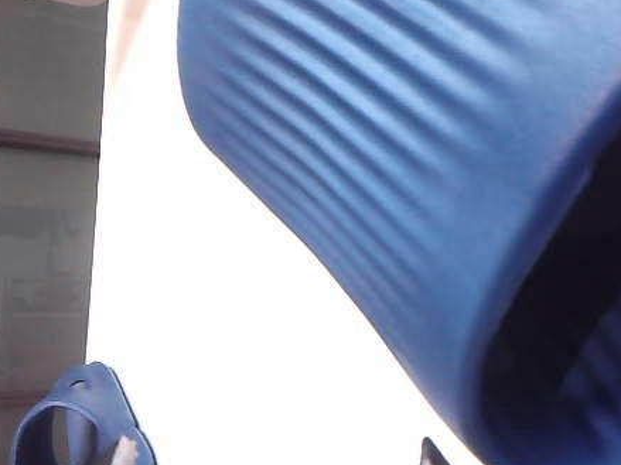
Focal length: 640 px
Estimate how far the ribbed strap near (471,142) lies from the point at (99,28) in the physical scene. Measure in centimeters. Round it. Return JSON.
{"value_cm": 338}

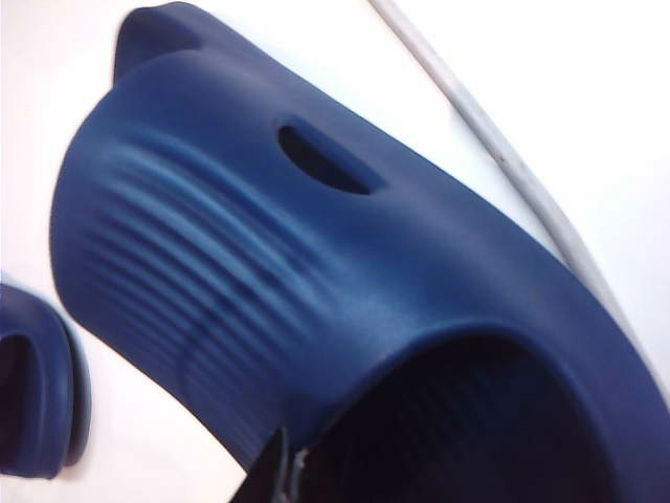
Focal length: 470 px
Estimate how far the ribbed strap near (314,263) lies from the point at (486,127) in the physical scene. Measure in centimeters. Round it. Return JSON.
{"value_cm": 9}

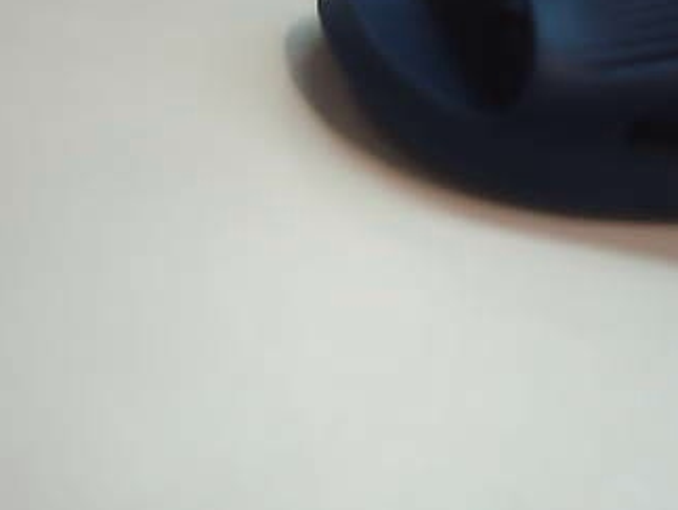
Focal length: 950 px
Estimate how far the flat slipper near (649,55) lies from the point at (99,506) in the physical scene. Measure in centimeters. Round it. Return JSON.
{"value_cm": 21}

